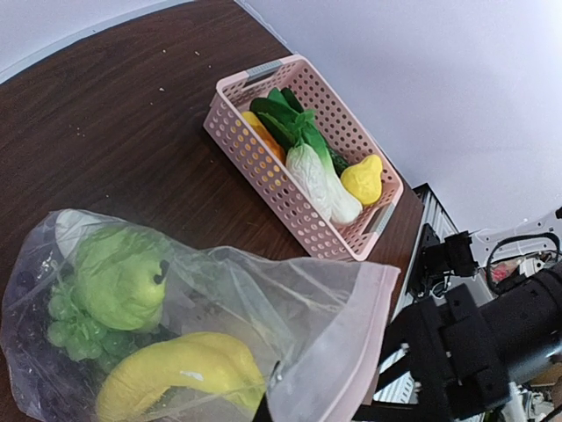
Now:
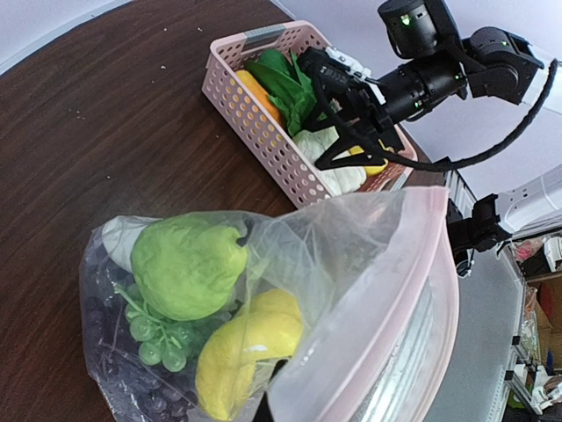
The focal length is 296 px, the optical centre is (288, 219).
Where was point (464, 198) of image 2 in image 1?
[441, 222]
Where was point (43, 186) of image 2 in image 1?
[42, 201]
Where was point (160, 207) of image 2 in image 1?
[156, 227]
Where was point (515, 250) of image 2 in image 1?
[491, 271]
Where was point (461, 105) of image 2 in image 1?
[438, 133]
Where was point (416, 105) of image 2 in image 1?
moved
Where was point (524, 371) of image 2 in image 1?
hidden
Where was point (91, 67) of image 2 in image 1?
[92, 84]
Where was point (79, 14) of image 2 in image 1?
[81, 28]
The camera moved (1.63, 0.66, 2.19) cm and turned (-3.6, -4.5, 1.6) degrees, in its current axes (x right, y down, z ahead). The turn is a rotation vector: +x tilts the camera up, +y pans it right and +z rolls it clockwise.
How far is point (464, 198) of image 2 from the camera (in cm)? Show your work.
Match in image 1: (441, 222)
Lens distortion: too large to triangulate
Depth ≈ 66.6 cm
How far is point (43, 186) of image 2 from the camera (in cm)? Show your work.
Match in image 1: (42, 201)
Lens distortion: too large to triangulate
Depth ≈ 24.6 cm
